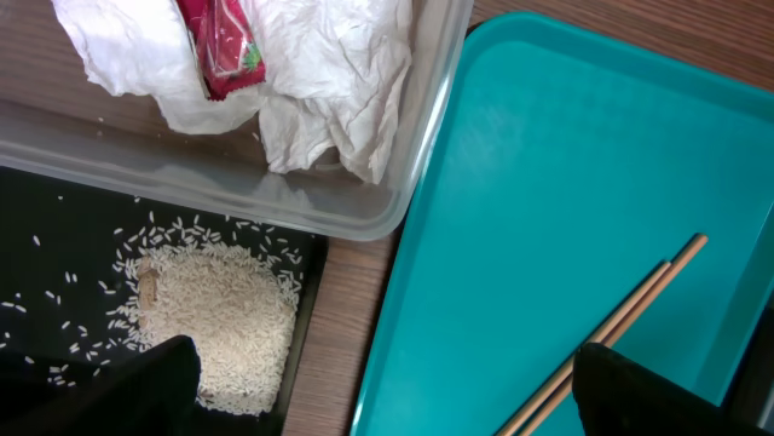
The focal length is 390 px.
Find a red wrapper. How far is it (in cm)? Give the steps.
Position in the image: (232, 67)
Endpoints: (194, 51), (251, 33)
Apparent size = sqrt((251 - 194)^2 + (51 - 33)^2) = 60 px
Physical size: about 3.3 cm
Distance = focal length * physical size / apparent size = 390 * 3.3 / 60 = 21.4 cm
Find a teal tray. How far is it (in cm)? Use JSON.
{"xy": [602, 153], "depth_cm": 28.7}
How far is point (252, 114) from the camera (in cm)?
24.5
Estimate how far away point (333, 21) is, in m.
0.23
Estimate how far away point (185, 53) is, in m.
0.23
